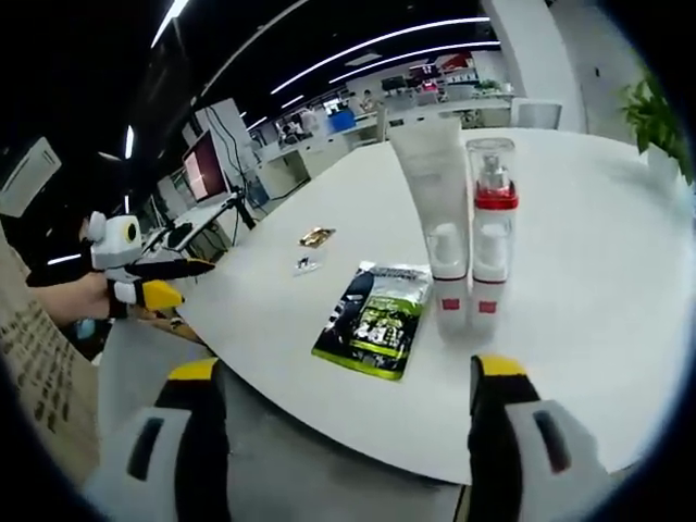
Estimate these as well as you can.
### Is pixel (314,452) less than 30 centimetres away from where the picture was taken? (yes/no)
Yes

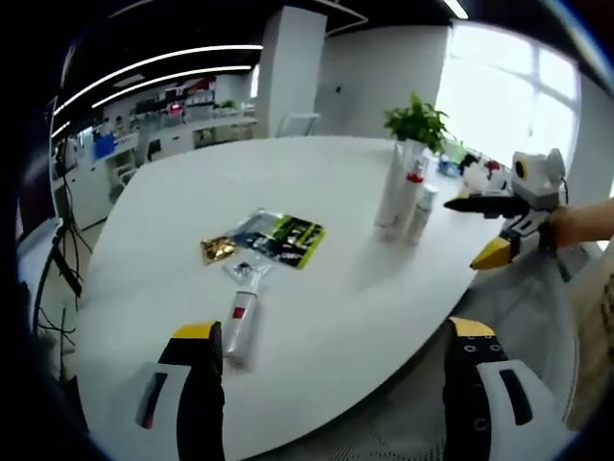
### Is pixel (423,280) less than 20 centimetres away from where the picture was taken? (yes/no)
No

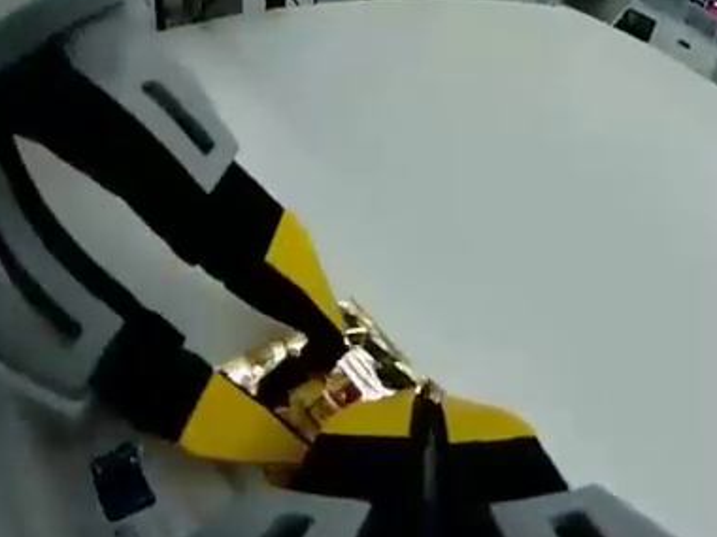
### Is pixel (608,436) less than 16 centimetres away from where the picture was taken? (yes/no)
Yes

